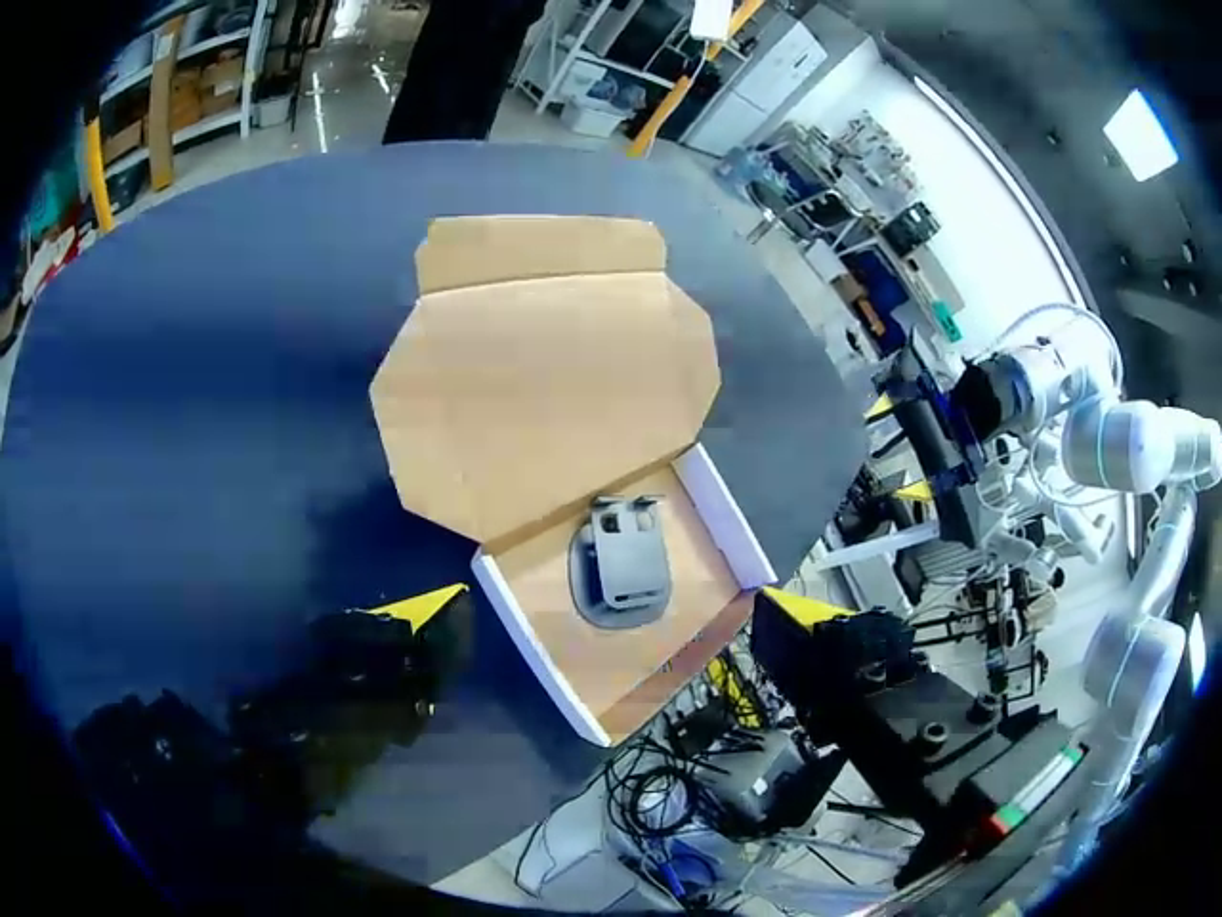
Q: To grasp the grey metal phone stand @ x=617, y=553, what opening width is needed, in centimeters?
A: Roughly 6.9 centimeters
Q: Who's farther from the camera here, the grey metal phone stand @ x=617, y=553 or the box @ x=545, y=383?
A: The grey metal phone stand
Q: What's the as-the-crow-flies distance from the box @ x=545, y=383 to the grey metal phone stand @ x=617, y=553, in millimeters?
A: Roughly 124 millimeters
